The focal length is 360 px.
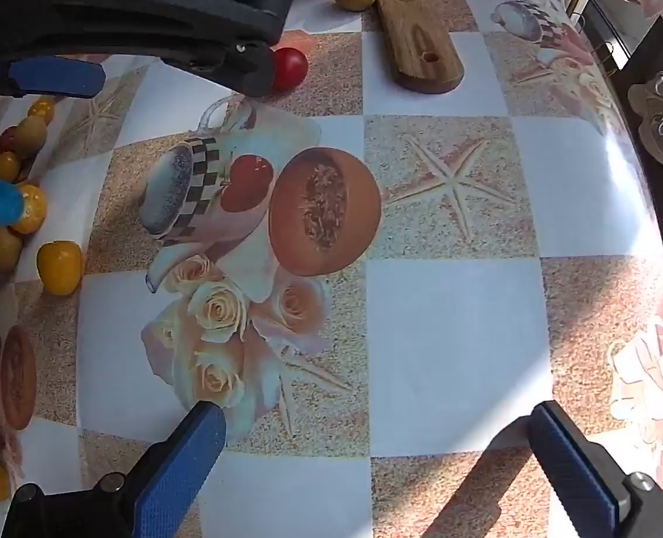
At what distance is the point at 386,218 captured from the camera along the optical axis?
128 mm

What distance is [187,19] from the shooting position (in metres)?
0.062

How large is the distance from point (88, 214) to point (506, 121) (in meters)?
0.195

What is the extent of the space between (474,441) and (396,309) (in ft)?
0.169

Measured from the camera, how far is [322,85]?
152 millimetres

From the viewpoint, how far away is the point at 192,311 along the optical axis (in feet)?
0.410

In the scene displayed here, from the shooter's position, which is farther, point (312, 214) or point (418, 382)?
point (312, 214)

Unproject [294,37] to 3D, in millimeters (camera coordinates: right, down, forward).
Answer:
(-24, -126, 167)

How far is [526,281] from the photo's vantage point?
4.42 inches

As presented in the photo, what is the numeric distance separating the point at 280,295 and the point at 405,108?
95 millimetres

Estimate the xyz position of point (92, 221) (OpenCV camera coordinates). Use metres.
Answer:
(-0.114, -0.025, 0.144)

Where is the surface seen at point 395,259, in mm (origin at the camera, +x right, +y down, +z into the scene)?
(22, -3, 122)

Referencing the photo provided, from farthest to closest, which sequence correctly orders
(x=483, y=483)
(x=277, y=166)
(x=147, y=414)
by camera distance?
(x=277, y=166)
(x=147, y=414)
(x=483, y=483)

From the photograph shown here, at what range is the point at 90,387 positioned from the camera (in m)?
0.121

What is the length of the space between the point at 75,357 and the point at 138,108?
0.422 ft

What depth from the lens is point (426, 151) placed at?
0.135 m

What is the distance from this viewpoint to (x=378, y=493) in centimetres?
9.9

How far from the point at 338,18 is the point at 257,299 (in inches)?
6.39

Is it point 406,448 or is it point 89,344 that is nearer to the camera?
point 406,448

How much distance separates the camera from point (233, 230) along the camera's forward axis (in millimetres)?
132

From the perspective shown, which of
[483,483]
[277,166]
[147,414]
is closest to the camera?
[483,483]

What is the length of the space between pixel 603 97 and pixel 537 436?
166 mm

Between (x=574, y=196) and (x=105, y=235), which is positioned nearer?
(x=574, y=196)
